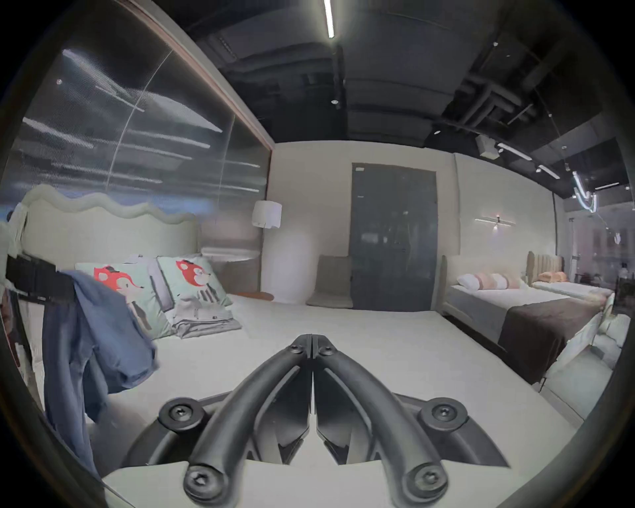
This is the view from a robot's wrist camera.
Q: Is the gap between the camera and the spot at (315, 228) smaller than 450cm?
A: Yes.
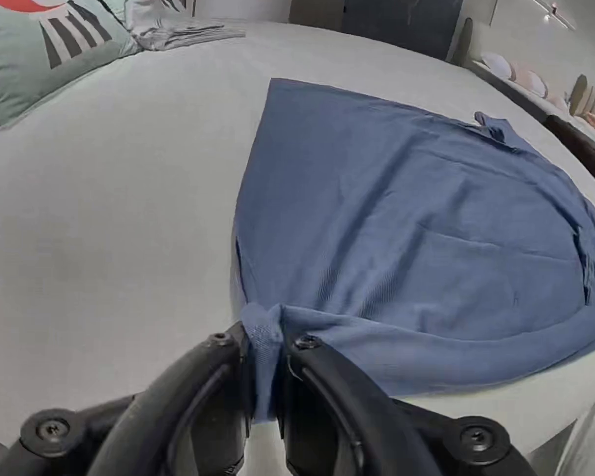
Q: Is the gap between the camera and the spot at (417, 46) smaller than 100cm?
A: No.
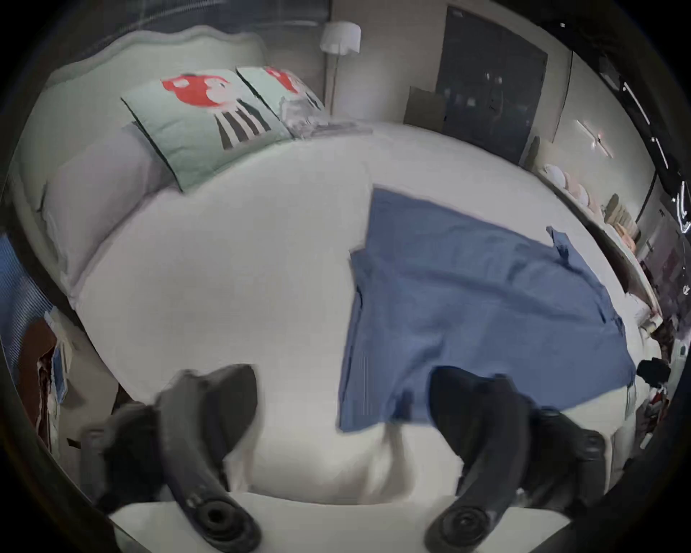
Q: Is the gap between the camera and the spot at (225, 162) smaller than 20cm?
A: No.
